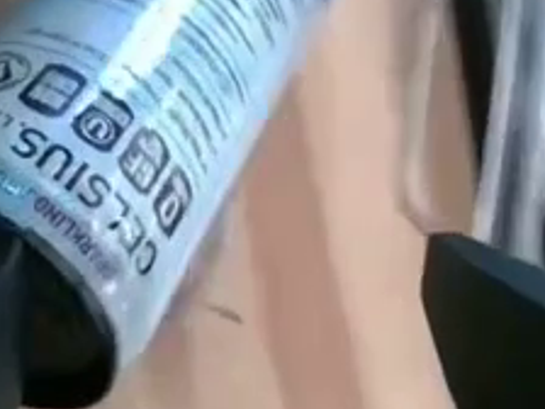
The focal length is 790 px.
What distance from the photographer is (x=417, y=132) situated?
0.290 m

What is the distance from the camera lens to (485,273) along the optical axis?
0.094 metres

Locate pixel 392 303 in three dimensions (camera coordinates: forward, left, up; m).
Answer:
(0.289, -0.041, -0.034)

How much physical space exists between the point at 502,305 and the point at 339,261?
0.611 ft

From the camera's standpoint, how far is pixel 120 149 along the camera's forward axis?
0.120m

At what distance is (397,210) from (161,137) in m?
0.173

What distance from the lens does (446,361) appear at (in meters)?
0.106

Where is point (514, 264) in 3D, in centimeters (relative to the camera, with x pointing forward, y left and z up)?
(10.0, -2.8, -0.7)

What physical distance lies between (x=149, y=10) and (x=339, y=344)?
171mm

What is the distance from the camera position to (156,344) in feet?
0.807

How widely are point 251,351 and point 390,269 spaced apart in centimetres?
6.0

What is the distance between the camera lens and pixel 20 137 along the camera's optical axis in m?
0.110

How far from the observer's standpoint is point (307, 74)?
26.6 centimetres

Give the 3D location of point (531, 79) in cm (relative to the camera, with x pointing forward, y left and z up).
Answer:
(30.0, -9.3, 4.7)

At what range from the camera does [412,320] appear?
29.4 cm

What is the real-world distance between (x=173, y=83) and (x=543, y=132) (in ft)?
0.682

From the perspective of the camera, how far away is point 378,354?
0.288 metres

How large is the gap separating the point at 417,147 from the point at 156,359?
0.119 m
